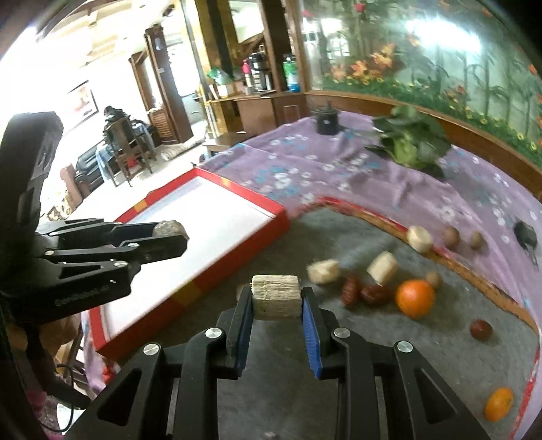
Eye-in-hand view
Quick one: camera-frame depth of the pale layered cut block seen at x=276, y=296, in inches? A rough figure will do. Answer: Close to 4 inches.
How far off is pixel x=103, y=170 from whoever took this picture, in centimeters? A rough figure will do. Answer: 241 centimeters or so.
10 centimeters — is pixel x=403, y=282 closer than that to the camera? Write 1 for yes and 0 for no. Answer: 0
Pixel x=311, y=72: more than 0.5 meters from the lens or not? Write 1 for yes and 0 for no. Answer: 1
